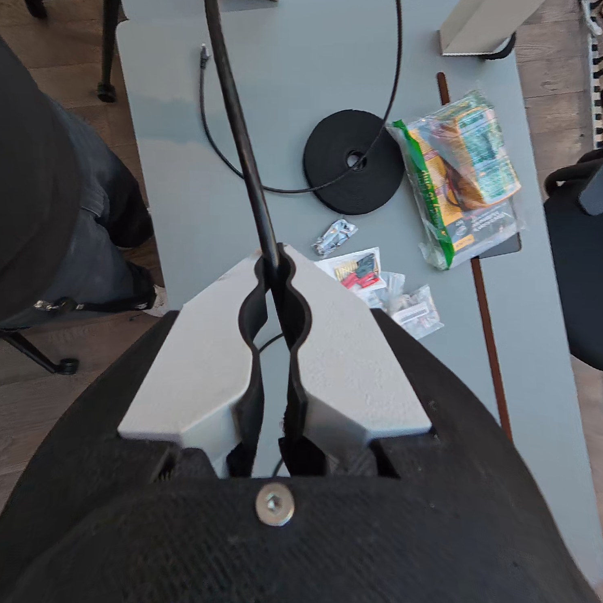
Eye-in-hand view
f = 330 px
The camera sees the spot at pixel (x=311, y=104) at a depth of 58.3 centimeters.
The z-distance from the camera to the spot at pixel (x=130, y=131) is 118.4 centimeters.
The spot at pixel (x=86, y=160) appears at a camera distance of 44.7 centimeters.
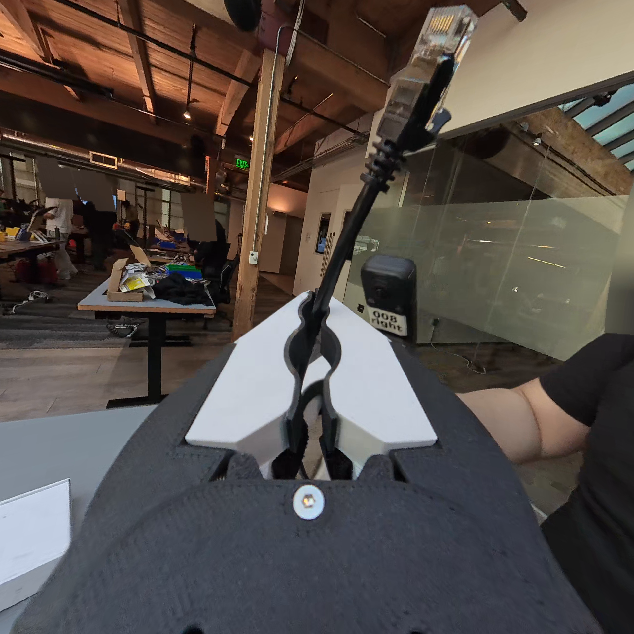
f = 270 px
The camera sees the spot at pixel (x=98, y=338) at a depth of 276.1 centimeters.
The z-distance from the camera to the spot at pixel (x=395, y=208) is 285.6 centimeters.
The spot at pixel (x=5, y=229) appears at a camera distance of 360.9 centimeters.
